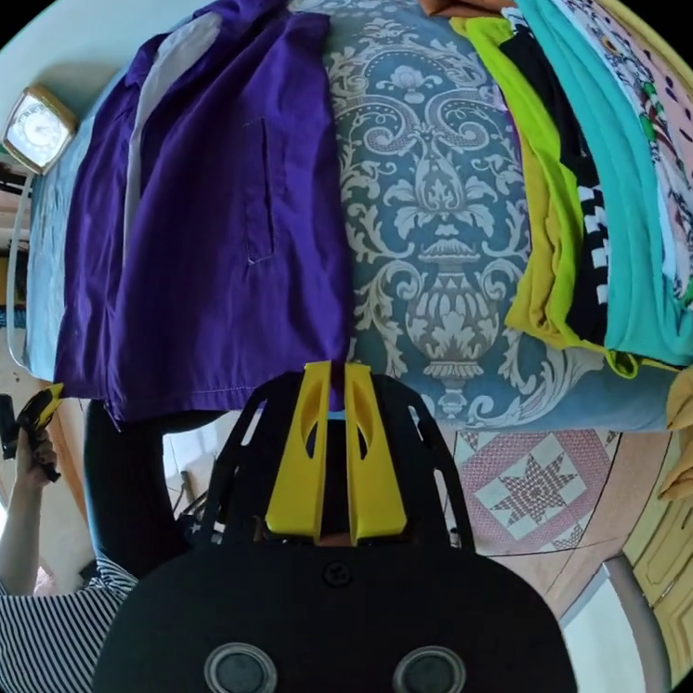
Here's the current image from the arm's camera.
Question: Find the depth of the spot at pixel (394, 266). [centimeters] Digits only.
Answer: 21.4

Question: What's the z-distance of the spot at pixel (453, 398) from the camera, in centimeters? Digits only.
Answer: 20.7

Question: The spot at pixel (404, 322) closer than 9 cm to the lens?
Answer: No.

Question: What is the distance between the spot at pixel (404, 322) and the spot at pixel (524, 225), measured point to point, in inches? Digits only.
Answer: 5.5

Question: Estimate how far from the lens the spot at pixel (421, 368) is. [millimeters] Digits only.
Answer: 211

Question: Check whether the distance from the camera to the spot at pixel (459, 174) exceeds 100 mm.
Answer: Yes.

